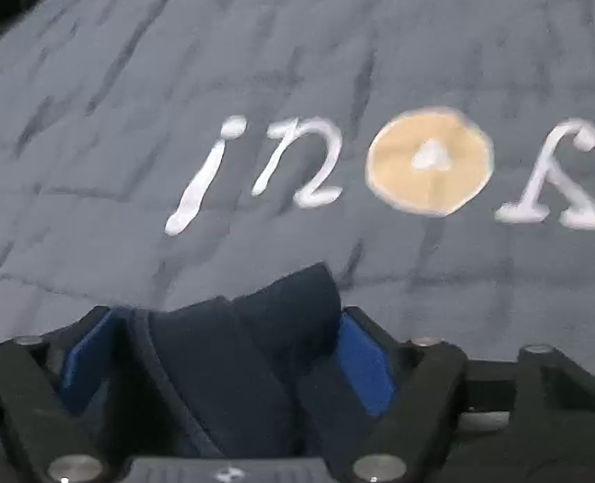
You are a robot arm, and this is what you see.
Input: What distance is the spot at pixel 550,208 from the camera at?
Output: 197 mm
Input: From the spot at pixel 221,20, how far is the spot at pixel 30,325?
Output: 227 mm
Input: What's the depth of the spot at pixel 221,20 in this frame?
Output: 316 mm
Input: Judging from the image, how far is the spot at pixel 229,148 from the spot at pixel 363,15?
Output: 131 mm
Input: which of the spot at pixel 363,15 and the spot at pixel 30,325 does the camera see from farther away
Output: The spot at pixel 363,15
Input: What's the camera depth reading for the spot at pixel 229,148?
Output: 243 mm
Input: The spot at pixel 181,274 and the spot at pixel 570,35: which of them is farther from the lens?
Output: The spot at pixel 570,35
